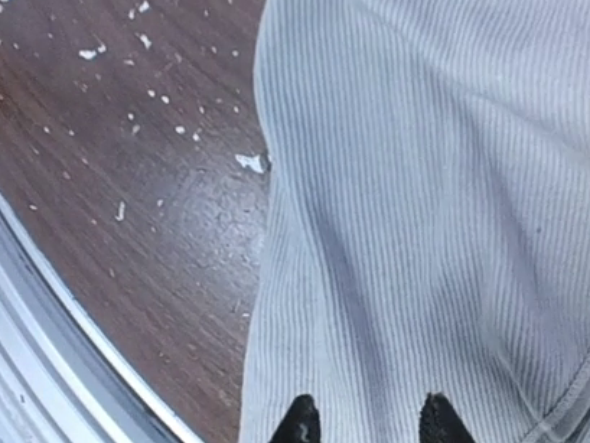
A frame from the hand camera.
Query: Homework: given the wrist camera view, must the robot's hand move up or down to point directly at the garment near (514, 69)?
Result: Up from the camera's view.
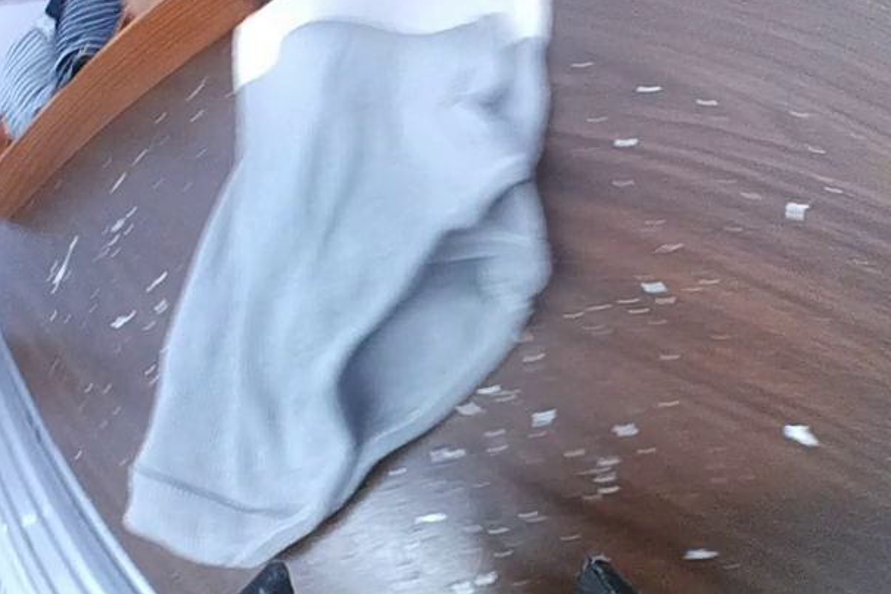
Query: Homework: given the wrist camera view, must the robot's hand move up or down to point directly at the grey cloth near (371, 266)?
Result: Up from the camera's view.
